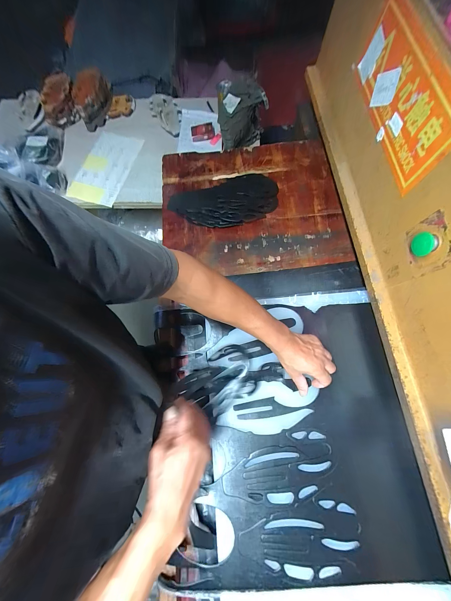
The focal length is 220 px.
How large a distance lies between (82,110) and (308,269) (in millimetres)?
1105

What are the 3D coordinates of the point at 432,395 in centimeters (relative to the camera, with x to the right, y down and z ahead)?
(36.4, 16.7, 38.6)

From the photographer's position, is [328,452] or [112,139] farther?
[112,139]

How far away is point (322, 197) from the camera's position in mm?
652

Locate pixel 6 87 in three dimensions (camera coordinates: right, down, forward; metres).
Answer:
(-1.049, -1.021, 1.048)

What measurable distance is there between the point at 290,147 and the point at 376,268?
1.526ft

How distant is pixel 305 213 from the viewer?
2.080 feet

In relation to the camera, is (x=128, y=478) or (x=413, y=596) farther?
(x=413, y=596)

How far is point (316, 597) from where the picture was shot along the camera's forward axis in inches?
15.08

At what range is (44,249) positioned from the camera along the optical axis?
0.192 metres

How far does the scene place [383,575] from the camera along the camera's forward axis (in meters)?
0.392

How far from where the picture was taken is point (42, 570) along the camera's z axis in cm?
20.9

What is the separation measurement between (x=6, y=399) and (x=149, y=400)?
0.784 feet

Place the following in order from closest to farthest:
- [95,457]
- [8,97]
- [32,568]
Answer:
[32,568], [95,457], [8,97]

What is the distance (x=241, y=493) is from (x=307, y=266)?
1.747 feet

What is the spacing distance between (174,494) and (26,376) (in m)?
0.233

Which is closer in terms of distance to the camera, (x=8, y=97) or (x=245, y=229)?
(x=245, y=229)

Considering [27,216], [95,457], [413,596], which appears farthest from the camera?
[413,596]

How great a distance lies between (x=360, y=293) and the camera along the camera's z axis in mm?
529

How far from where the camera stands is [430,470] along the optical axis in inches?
15.17

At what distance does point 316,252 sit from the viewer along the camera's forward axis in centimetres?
60.2

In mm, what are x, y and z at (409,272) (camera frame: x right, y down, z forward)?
(346, -53, 413)

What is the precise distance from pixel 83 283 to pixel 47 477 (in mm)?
185
